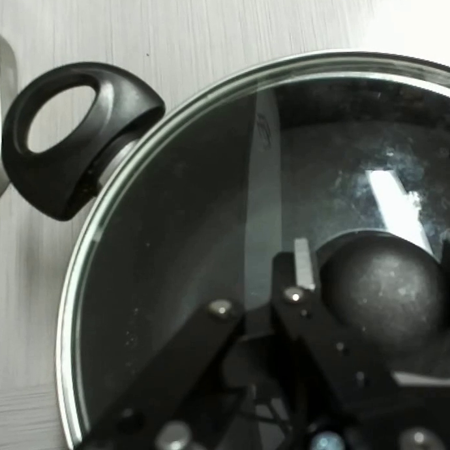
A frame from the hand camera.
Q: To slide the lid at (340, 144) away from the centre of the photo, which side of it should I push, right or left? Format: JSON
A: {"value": "left"}
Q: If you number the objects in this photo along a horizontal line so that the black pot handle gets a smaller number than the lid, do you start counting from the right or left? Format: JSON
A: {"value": "left"}
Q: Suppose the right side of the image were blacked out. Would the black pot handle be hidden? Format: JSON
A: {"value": "no"}
